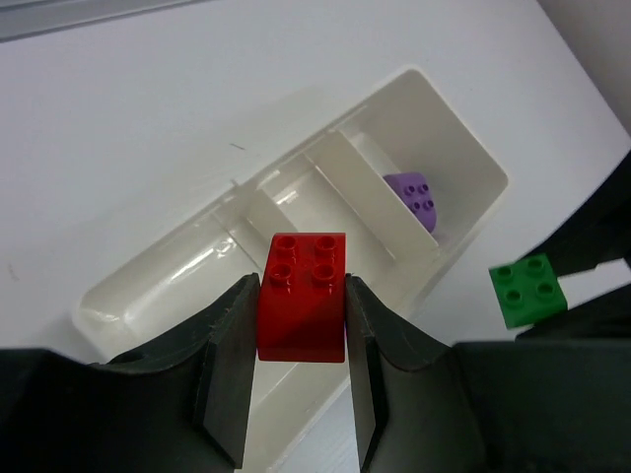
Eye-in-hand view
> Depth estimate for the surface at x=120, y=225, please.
0.30 metres
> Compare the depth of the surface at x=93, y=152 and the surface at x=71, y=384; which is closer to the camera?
The surface at x=71, y=384
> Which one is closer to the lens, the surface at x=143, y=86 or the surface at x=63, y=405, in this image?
The surface at x=63, y=405
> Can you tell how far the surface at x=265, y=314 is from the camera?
0.14 metres
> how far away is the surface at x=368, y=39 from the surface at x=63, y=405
0.49 metres
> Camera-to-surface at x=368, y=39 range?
0.45 metres
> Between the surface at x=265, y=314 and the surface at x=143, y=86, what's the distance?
0.29 metres
